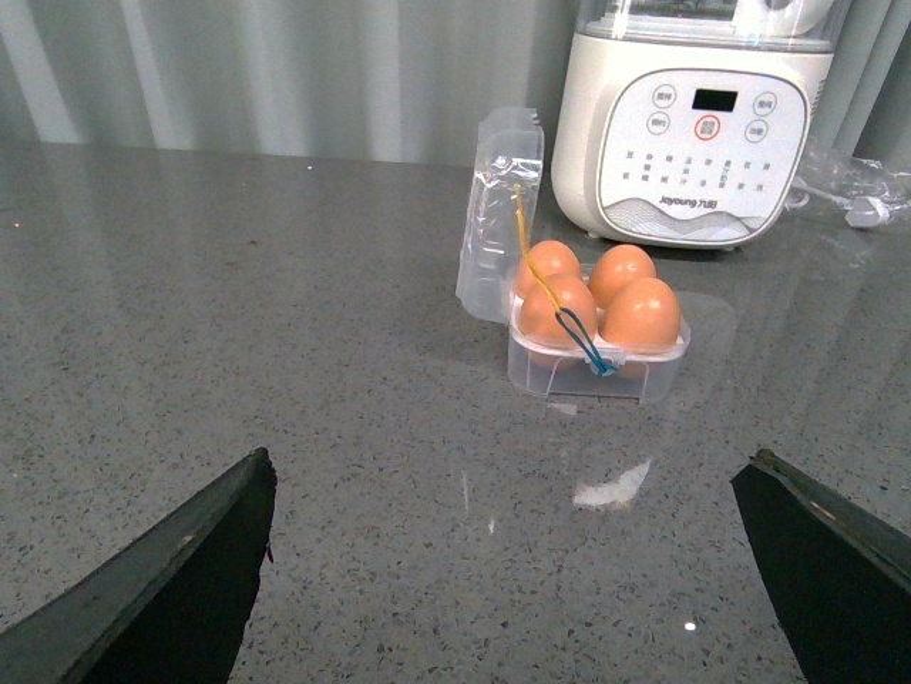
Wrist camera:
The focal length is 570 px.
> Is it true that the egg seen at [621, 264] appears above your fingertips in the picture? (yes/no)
yes
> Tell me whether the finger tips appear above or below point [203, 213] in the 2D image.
below
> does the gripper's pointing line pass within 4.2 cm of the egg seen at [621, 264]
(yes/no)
no
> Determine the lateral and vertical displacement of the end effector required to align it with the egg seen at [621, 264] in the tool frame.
right: 9.0 cm, down: 5.4 cm
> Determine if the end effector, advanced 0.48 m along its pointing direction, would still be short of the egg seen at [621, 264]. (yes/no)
no
